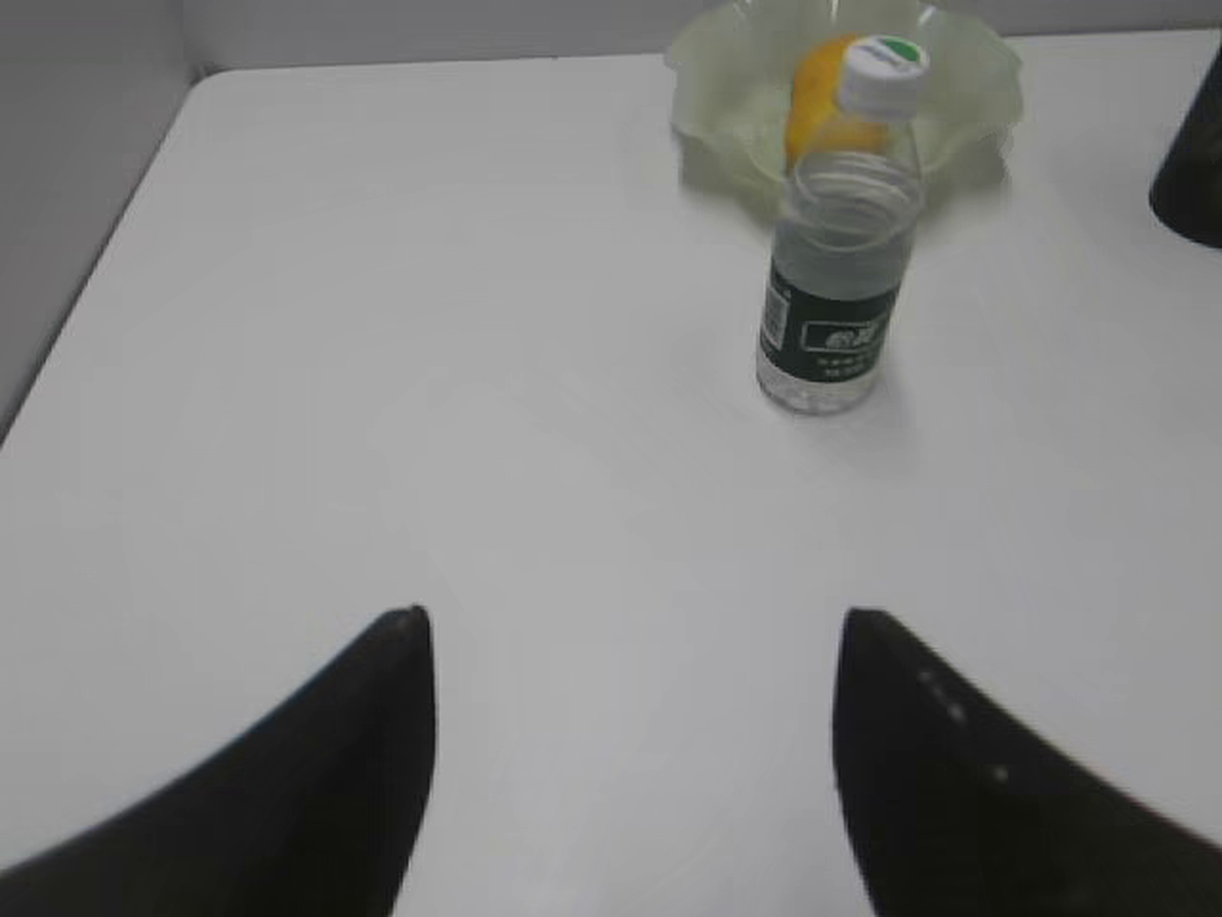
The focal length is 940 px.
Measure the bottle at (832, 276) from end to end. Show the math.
True span ≈ 16.6 cm
Edges: (798, 409), (894, 39)
Apparent span = √((894 − 798)² + (409 − 39)²) = 382 px
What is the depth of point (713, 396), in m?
0.460
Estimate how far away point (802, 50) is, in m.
0.632
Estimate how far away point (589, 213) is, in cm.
56.2
